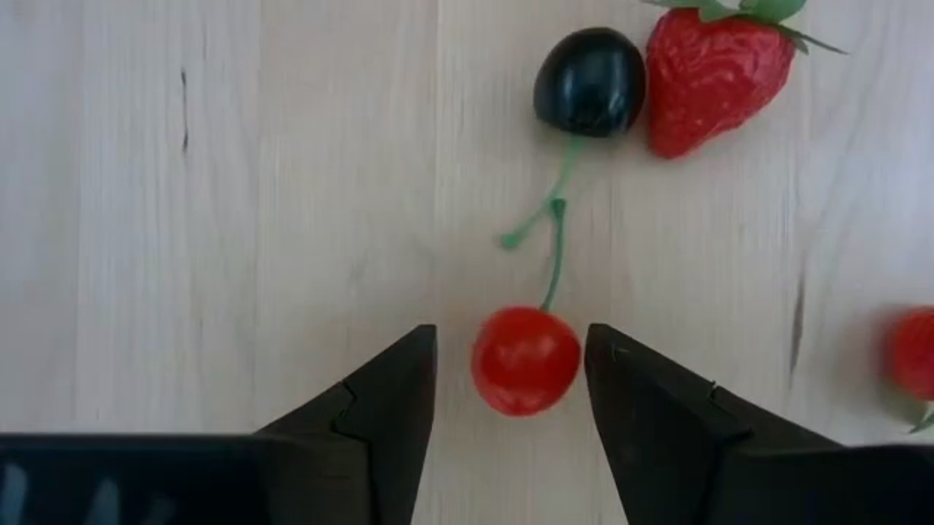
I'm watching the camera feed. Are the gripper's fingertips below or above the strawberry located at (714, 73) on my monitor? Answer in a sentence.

The gripper's fingertips appear below the strawberry located at (714, 73) in the camera image.

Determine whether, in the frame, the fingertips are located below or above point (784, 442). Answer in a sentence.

The fingertips appear above point (784, 442) in the frame.

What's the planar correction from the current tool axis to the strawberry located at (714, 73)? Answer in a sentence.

To center the strawberry located at (714, 73) on the tool axis, the gripper moves 4.2 centimeters right and 6.0 centimeters up.

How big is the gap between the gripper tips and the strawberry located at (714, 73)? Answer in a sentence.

The distance separating the strawberry located at (714, 73) from the fingertips is 7.5 centimeters.

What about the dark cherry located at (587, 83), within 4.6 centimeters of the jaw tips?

No

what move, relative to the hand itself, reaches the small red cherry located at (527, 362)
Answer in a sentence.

I can touch the small red cherry located at (527, 362) with my fingertips by moving 0.2 centimeters right, 0.0 centimeters down and 0.5 centimeters back.

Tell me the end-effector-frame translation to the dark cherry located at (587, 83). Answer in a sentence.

In gripper coordinates, the offset from the fingertips to the dark cherry located at (587, 83) is 1.6 centimeters right, 5.8 centimeters up and 1.9 centimeters forward.

